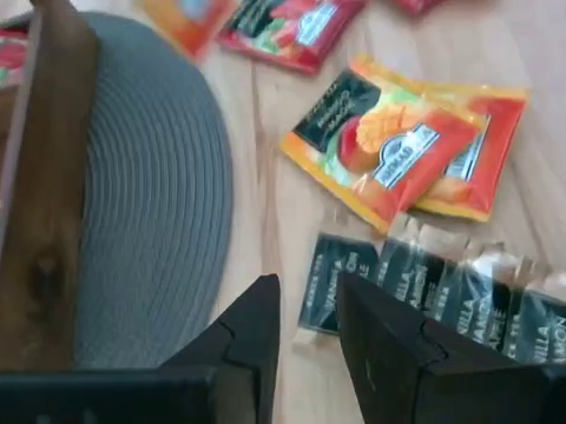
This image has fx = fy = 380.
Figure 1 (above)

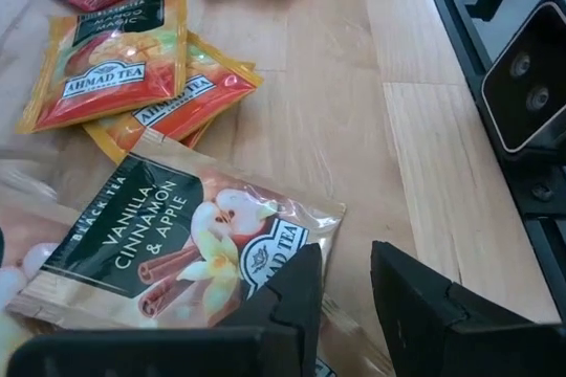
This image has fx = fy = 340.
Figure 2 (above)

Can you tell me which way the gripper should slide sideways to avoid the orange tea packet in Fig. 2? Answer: right
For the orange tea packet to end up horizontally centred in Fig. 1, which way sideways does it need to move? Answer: left
